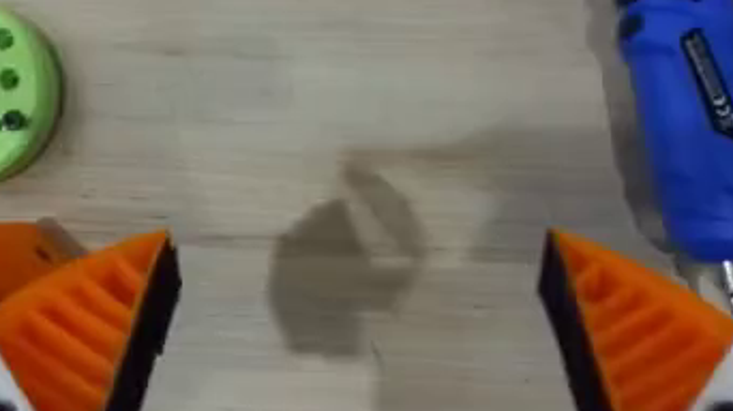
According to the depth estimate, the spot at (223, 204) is 37 cm from the camera.
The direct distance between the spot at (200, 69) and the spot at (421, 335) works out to 16 cm.
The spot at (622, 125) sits 37 cm from the camera.
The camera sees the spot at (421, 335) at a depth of 37 cm.
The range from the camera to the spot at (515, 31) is 37 cm.
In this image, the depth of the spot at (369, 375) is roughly 37 cm.
